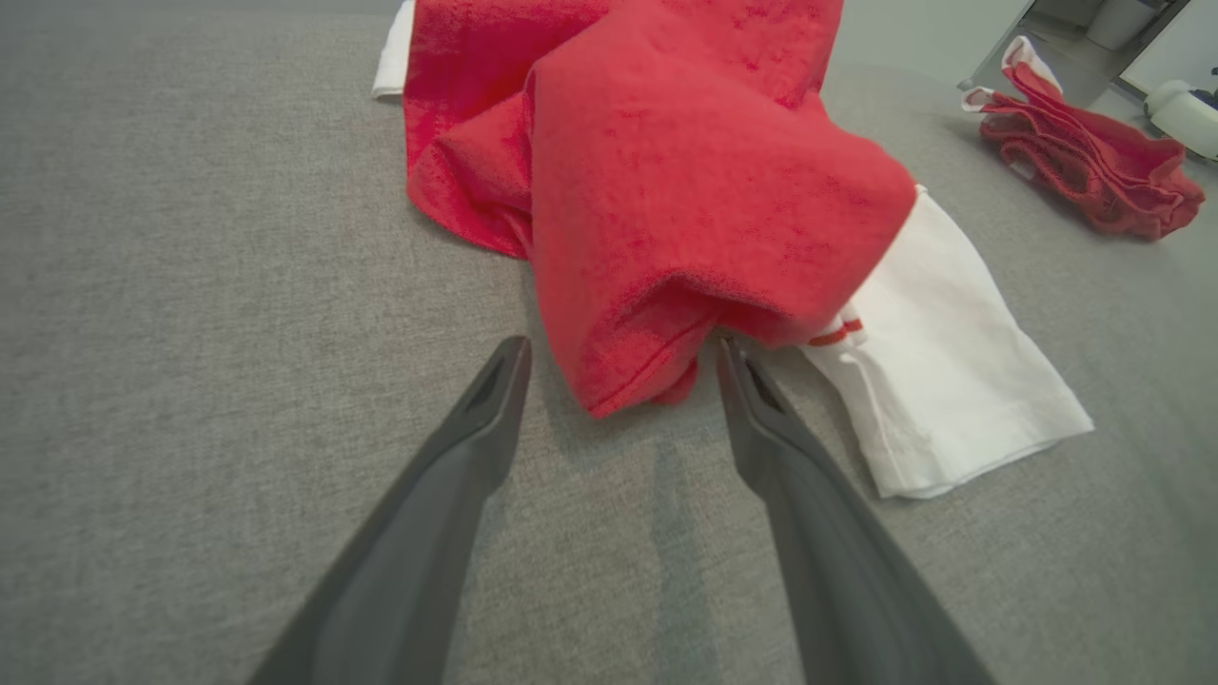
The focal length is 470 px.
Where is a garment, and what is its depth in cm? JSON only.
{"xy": [957, 398], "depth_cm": 16.6}
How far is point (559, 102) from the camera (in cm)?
12.1
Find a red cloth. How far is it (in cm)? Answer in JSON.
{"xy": [632, 153], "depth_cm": 10.3}
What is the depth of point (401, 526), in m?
0.063
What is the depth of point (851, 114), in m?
0.319
